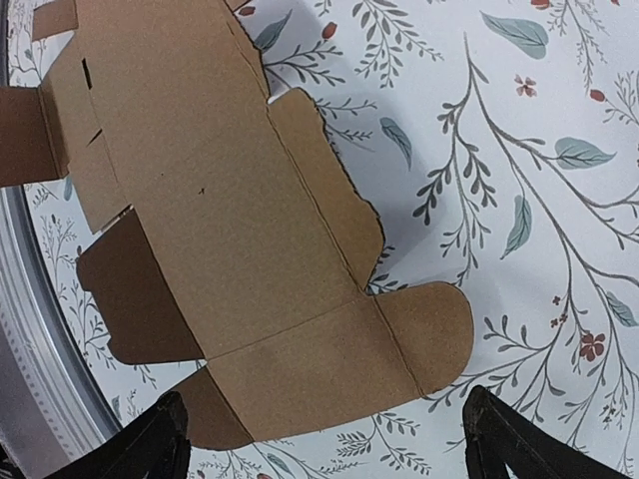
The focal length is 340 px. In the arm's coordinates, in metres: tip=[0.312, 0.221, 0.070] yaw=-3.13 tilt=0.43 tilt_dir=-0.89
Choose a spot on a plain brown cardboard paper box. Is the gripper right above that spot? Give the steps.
Plain brown cardboard paper box: at (236, 264)
Spot straight below the gripper: (360, 338)
Error right in the image ≈ -0.061 m
Error up in the image ≈ 0.033 m
Image right, in the arm's axes = (cos(yaw), sin(yaw)) = (cos(-3.13), sin(-3.13)) = (-1.000, -0.012)
Image up, in the arm's axes = (-sin(yaw), cos(yaw)) = (0.012, -1.000)
Move = error right × image right + error up × image up = -0.061 × (-1.000, -0.012) + 0.033 × (0.012, -1.000) = (0.061, -0.032) m
Target = tip + move = (0.312, 0.221) + (0.061, -0.032) = (0.373, 0.189) m
Length of the move = √(0.061² + (-0.032)²) = 0.069 m
Lined up (within 0.02 m)? 0.069 ≥ 0.02, so no
